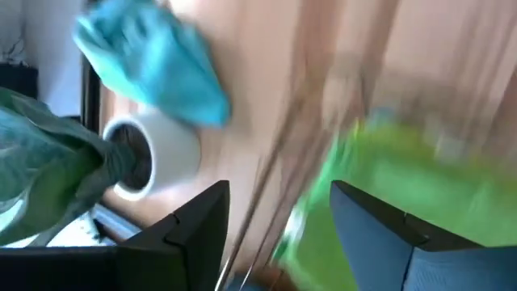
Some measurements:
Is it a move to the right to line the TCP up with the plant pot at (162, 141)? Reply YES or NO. NO
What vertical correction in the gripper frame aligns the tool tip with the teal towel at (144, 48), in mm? The gripper should go 61 mm up.
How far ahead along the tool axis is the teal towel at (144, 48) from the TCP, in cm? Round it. 23 cm more.
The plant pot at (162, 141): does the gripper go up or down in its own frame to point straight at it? The gripper should go down.
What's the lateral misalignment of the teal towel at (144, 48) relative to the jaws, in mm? That's 146 mm left.
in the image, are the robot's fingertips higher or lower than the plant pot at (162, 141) In the image, the robot's fingertips appear lower than the plant pot at (162, 141).
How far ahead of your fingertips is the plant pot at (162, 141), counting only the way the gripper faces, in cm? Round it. About 18 cm.
